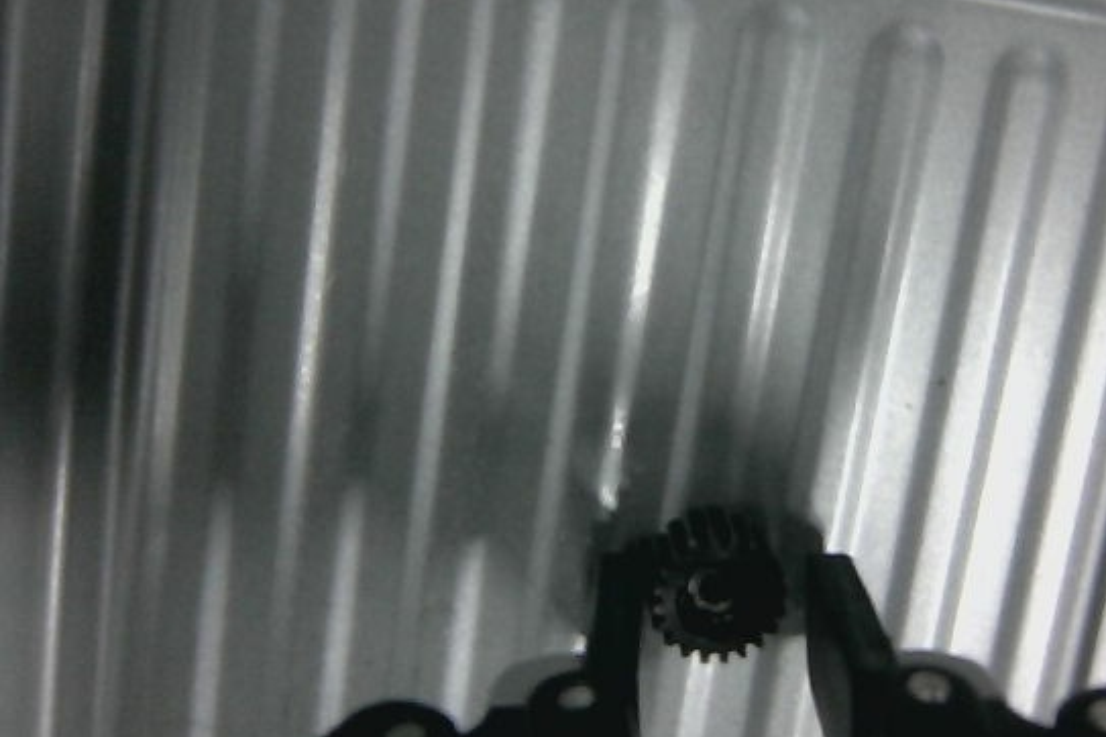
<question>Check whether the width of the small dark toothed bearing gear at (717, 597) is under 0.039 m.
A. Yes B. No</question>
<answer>A</answer>
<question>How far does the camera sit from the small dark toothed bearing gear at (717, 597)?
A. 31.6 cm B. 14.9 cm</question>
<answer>B</answer>
